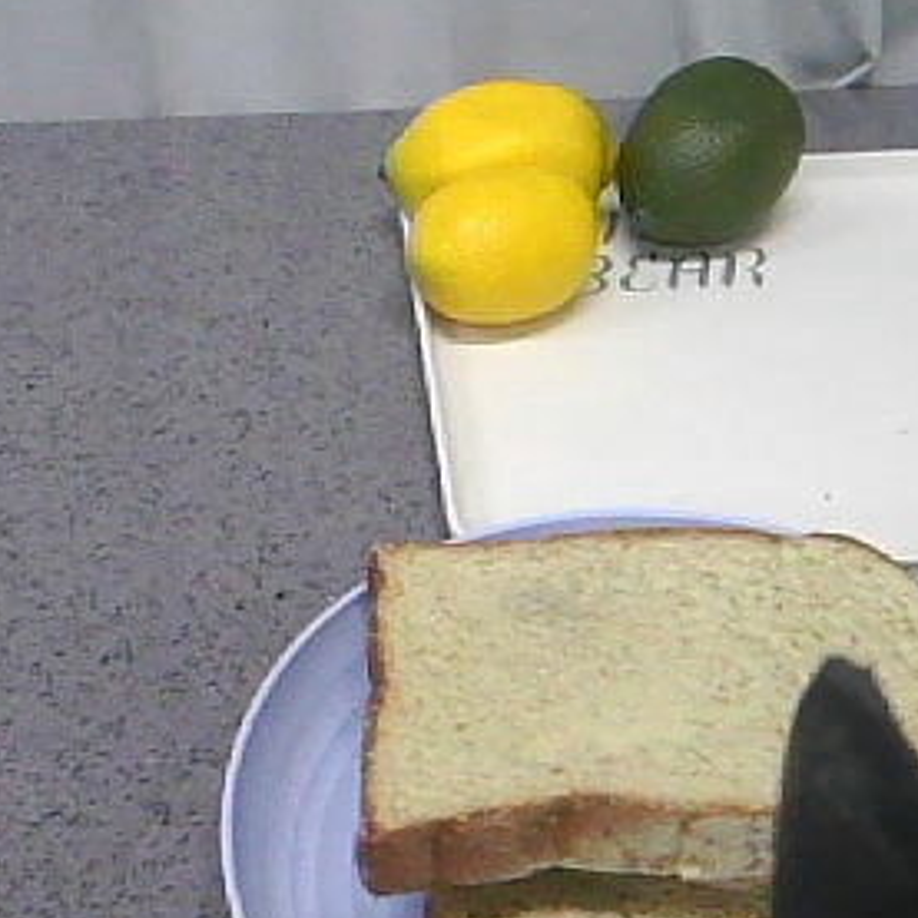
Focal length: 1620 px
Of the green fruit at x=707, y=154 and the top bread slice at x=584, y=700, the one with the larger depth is the green fruit.
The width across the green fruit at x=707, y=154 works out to 6.8 centimeters.
